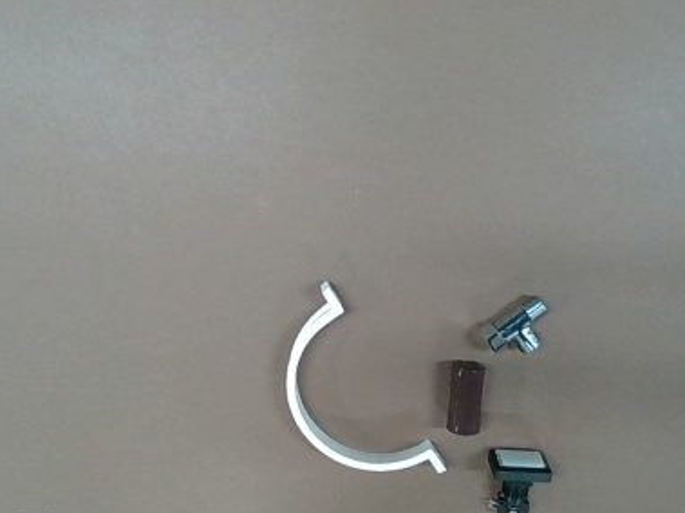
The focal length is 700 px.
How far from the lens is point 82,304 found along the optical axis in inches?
24.49

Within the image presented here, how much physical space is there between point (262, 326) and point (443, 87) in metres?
0.26

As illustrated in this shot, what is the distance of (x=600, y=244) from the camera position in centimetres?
61.5

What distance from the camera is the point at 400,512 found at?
2.137 ft

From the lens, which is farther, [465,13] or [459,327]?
[459,327]

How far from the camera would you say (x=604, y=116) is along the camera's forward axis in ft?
1.97

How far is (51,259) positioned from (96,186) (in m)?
0.08

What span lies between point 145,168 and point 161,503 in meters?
0.32

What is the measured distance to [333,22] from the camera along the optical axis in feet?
1.93

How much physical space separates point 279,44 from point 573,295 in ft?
1.09

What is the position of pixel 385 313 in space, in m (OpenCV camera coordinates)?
(0.038, 0.051, 0.623)

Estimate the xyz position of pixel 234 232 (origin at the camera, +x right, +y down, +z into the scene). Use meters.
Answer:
(-0.095, -0.021, 0.613)

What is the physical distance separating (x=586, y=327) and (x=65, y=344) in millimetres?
469

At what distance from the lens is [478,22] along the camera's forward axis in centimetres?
58.9

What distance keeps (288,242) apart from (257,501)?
0.25 m

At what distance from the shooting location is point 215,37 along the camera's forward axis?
58.9 cm

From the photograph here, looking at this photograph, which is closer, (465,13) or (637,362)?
(465,13)

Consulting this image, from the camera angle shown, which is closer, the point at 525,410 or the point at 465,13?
the point at 465,13

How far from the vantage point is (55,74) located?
0.59m

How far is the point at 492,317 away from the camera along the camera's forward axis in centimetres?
62.4

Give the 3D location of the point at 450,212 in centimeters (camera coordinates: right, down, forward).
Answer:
(9.2, -3.7, 61.1)
